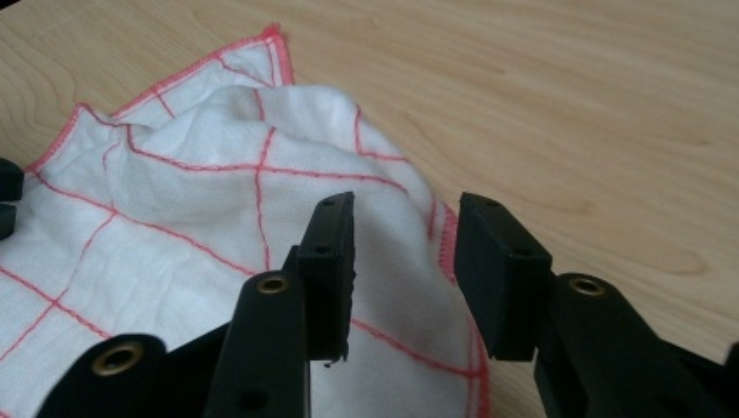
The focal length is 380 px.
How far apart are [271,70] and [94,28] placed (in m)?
0.178

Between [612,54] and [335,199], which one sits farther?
[612,54]

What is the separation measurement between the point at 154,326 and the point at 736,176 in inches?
9.49

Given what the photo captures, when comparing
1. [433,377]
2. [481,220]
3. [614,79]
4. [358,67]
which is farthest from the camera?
[358,67]

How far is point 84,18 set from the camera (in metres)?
0.313

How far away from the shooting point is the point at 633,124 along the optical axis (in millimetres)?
178

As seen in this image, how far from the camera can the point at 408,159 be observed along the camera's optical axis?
18.2 cm

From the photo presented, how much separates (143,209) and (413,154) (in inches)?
5.13

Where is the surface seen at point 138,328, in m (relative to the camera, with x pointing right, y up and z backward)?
(-0.090, -0.047, -0.147)

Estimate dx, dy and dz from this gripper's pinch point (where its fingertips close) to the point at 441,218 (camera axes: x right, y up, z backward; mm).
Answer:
(22, 2, -47)

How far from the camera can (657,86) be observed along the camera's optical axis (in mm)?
189

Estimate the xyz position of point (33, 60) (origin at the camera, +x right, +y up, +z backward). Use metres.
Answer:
(-0.252, 0.112, -0.283)

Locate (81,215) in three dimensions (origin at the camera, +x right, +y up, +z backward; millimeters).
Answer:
(-144, -3, -189)

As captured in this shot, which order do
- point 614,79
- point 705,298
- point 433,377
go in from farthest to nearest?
point 614,79 → point 705,298 → point 433,377

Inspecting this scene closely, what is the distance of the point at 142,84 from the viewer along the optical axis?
0.812 ft

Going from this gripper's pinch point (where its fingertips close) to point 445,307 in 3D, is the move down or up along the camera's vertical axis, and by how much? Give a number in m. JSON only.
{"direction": "down", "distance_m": 0.025}

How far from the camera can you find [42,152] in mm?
221

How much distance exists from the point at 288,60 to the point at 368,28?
0.057 meters

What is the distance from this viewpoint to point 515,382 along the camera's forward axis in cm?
12.4

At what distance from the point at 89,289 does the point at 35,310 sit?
0.90 inches

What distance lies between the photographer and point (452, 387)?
4.36 inches

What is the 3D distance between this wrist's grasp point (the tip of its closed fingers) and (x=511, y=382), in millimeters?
64

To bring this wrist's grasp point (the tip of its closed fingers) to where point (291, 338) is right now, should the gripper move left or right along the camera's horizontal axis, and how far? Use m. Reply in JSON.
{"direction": "left", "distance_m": 0.020}

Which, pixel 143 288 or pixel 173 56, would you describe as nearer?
pixel 143 288

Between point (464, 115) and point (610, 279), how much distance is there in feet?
0.331

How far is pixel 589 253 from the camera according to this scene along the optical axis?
14.5 cm

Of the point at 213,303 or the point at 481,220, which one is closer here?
the point at 481,220
